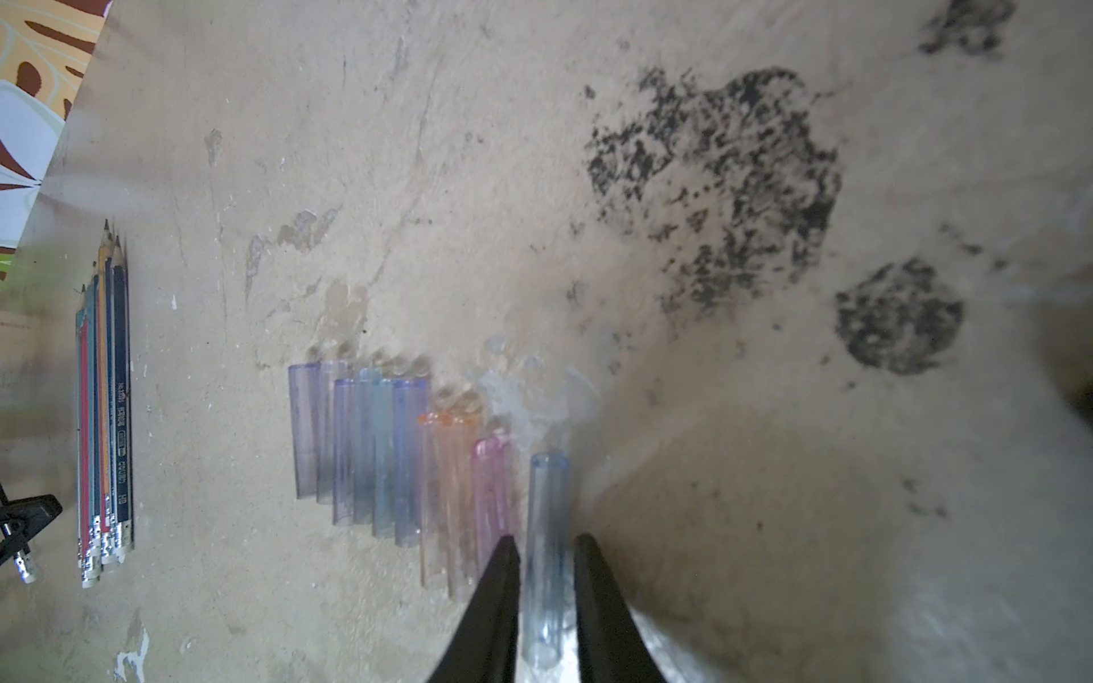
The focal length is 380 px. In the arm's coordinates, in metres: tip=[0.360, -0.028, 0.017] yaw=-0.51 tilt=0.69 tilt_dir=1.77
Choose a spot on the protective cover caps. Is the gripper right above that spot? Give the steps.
Protective cover caps: pixel (386, 449)
Where the gripper would land: (557, 548)
Offset right in the image: about -0.062 m
Offset up in the image: about 0.018 m
Image right, in the arm's axes = (cos(yaw), sin(yaw)) = (cos(-0.51), sin(-0.51)) = (0.873, -0.488)
Image up, in the arm's axes = (-sin(yaw), cos(yaw)) = (0.488, 0.873)
Move = offset right * image right + offset up * image up = -0.062 * (0.873, -0.488) + 0.018 * (0.488, 0.873) = (-0.045, 0.046) m
Target = tip + move = (0.360, -0.028) + (-0.045, 0.046) = (0.315, 0.018) m
Distance to move = sqrt((-0.045)^2 + 0.046^2) = 0.064 m
Lined up (within 0.02 m)? 0.064 >= 0.02, so no
